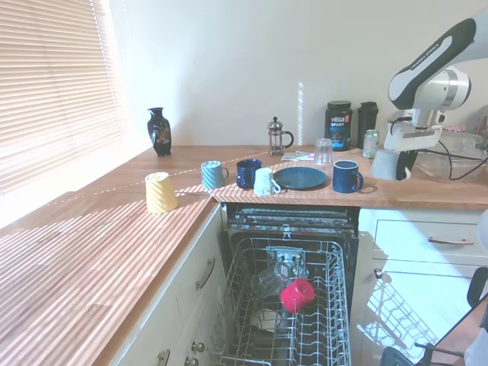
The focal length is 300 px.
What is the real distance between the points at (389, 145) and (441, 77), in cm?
20.8
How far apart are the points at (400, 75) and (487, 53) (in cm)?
18.9
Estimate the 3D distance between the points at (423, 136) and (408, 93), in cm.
23.1
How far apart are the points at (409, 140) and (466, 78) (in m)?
0.203
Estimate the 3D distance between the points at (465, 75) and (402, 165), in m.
0.287
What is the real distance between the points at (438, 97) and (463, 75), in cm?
7.7
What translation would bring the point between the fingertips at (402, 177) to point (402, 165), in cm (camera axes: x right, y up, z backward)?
-1.4, 3.7, 2.3
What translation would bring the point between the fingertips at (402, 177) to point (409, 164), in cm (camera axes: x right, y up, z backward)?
0.8, 3.9, 2.4
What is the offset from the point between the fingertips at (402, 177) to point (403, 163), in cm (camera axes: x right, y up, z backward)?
-1.3, 4.1, 3.0
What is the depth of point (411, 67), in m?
0.705
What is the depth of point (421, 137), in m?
0.886
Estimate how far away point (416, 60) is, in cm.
68.9
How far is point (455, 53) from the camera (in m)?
0.593
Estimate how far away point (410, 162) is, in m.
0.918
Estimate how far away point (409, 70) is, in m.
0.710
